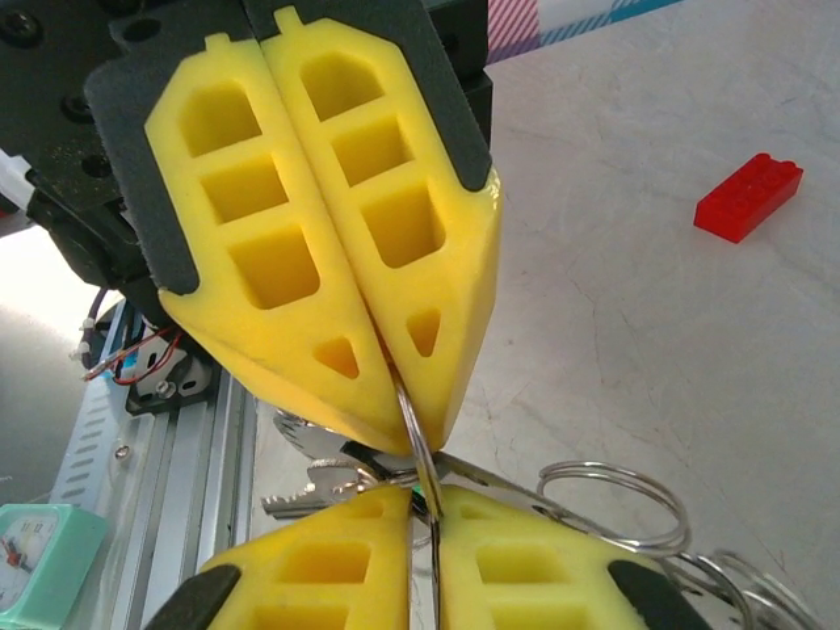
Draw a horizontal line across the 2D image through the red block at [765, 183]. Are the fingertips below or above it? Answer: below
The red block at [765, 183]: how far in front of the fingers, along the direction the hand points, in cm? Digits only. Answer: 26.8
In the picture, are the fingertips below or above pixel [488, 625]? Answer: above
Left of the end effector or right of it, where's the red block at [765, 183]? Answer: right
